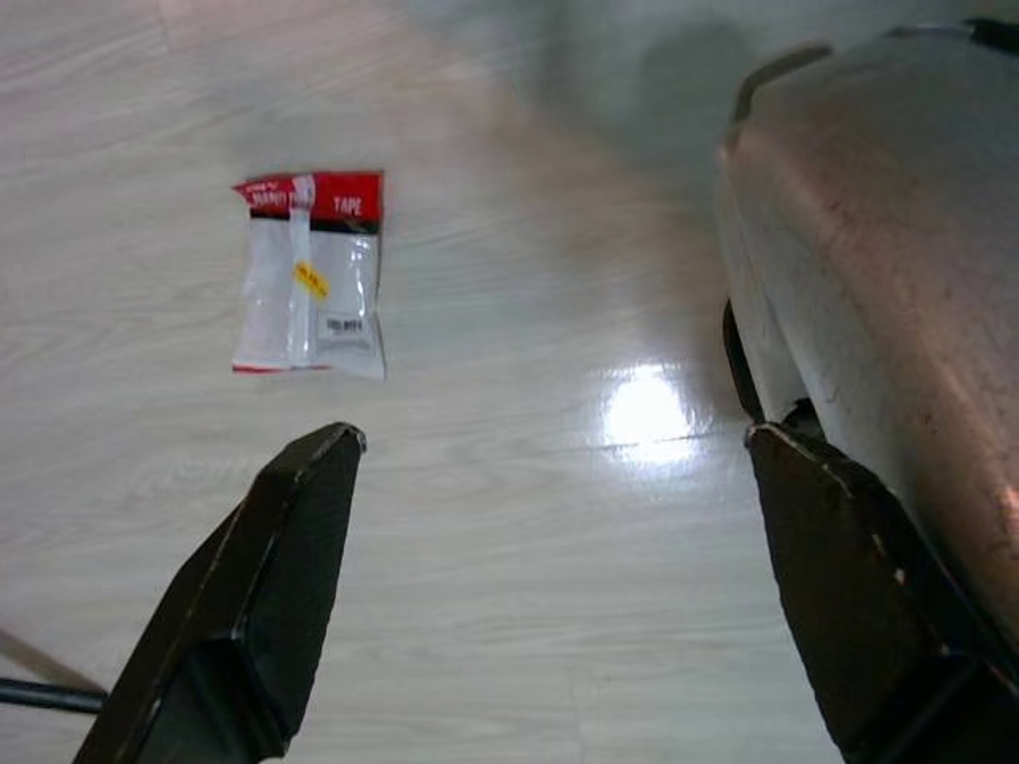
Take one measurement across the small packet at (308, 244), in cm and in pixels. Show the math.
Actual span ≈ 15.5 cm
Edges: (308, 174), (308, 368)
Span in the image = 368 − 174 = 194 px
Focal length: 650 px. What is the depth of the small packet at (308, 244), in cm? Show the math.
Depth = focal length × actual span ÷ span in the image = 650 × 15.5 ÷ 194 = 51.9 cm
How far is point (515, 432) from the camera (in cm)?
53.4
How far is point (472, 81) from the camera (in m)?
0.477
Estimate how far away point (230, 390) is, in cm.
56.8
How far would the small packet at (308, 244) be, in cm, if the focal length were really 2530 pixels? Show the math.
Depth = focal length × actual span ÷ span in the image = 2530 × 15.5 ÷ 194 = 202.1 cm
